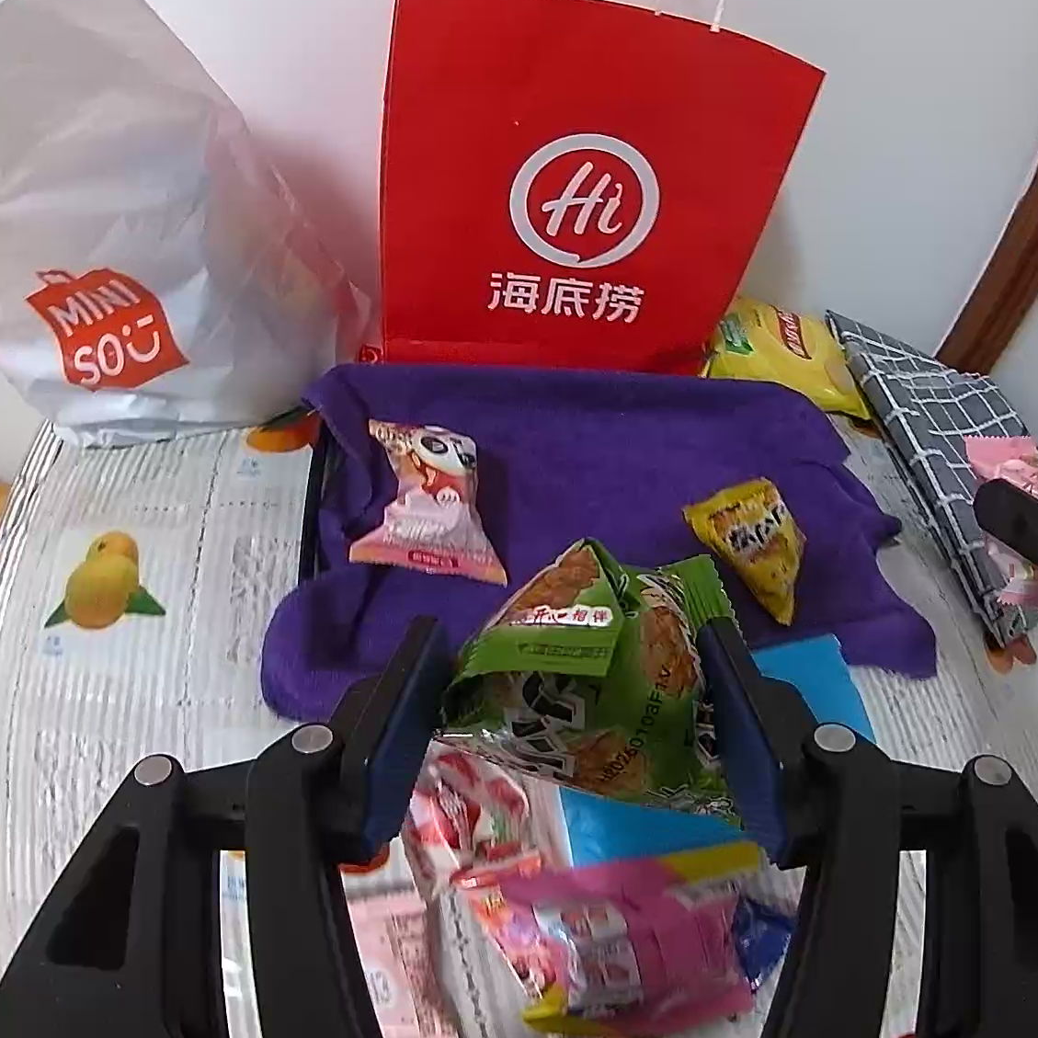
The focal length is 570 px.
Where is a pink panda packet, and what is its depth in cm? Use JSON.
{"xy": [430, 505], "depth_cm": 27.2}
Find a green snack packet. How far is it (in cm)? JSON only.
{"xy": [591, 675], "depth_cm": 8.8}
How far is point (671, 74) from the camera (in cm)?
23.0
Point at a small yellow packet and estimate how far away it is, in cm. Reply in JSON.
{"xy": [752, 546], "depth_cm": 30.9}
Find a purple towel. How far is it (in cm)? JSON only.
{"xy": [628, 454], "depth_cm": 38.0}
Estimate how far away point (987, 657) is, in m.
0.326
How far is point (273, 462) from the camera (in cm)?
31.9
